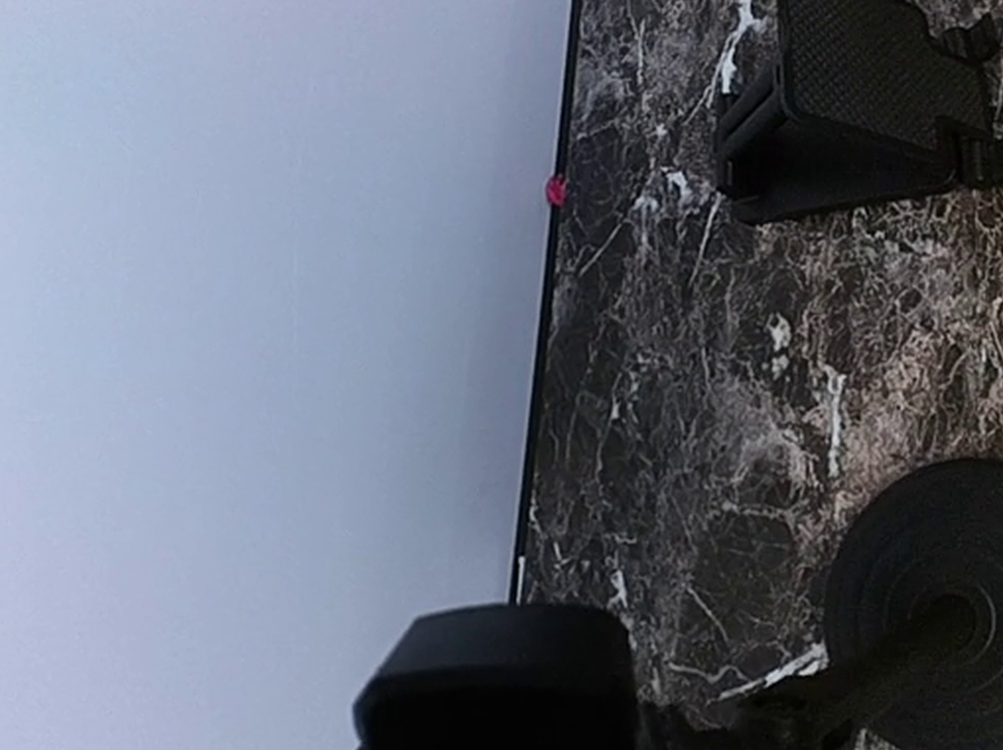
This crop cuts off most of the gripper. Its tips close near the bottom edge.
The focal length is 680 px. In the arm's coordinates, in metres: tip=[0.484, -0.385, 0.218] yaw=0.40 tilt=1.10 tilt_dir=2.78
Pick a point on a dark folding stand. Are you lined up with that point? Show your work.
Dark folding stand: at (871, 111)
Spot straight below the gripper: (912, 618)
Error right in the image: about 0.013 m, ignoring height (the point only appears left of the landing spot because of the viewpoint)
Error up in the image: about 0.163 m
Image right, in the arm's axes = (cos(yaw), sin(yaw)) = (cos(0.40), sin(0.40)) = (0.921, 0.389)
Image up, in the arm's axes = (-sin(yaw), cos(yaw)) = (-0.389, 0.921)
Move = error right * image right + error up * image up = 0.013 * (0.921, 0.389) + 0.163 * (-0.389, 0.921) = (-0.051, 0.155) m
Goal = tip + move = (0.484, -0.385) + (-0.051, 0.155) = (0.433, -0.230) m
Distance to move = sqrt((-0.051)^2 + 0.155^2) = 0.163 m
Lined up (within 0.02 m)? 0.163 >= 0.02, so no
